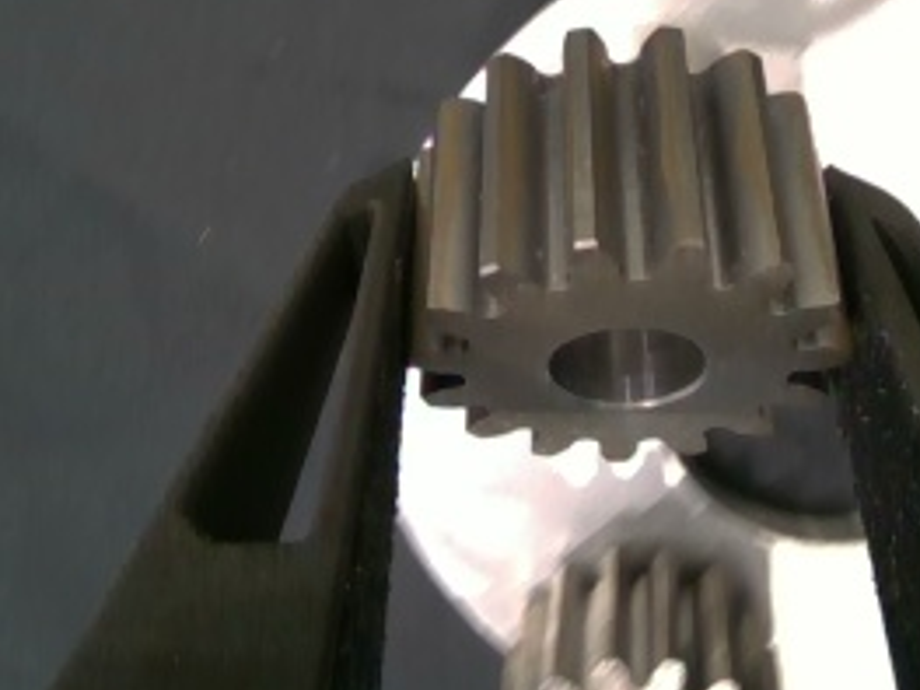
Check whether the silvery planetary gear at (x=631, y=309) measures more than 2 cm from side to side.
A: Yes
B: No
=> A
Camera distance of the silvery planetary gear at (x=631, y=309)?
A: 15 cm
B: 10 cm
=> B
